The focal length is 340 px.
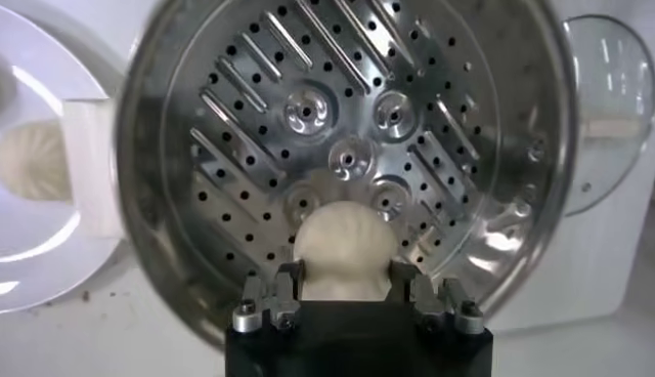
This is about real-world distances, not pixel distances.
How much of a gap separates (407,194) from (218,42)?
182 mm

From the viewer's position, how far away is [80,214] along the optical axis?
200mm

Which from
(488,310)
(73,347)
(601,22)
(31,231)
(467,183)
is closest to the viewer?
(488,310)

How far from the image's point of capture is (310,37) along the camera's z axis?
24.2cm

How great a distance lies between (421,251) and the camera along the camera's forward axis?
11.85 inches

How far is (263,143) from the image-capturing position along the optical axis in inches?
9.76

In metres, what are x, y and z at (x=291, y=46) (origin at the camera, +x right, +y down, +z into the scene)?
(-0.029, -0.103, 0.240)

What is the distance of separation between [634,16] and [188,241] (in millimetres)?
652

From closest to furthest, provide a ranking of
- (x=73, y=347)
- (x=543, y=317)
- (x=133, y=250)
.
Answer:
1. (x=133, y=250)
2. (x=73, y=347)
3. (x=543, y=317)

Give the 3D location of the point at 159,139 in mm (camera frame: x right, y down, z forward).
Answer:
(-107, -33, 210)

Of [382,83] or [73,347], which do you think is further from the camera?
[73,347]

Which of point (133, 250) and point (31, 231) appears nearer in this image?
point (133, 250)

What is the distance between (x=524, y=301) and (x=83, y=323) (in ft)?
2.087

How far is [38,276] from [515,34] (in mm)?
508

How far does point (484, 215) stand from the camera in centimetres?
29.7

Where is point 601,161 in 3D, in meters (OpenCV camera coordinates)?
(0.417, -0.048, 0.519)

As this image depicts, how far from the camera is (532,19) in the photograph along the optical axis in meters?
0.212

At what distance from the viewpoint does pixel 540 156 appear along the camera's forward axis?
26.1 cm

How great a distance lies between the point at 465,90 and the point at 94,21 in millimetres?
360

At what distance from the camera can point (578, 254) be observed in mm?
564

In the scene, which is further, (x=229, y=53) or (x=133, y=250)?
(x=229, y=53)

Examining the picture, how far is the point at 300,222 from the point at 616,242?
605 mm

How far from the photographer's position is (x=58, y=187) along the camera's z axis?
0.354m
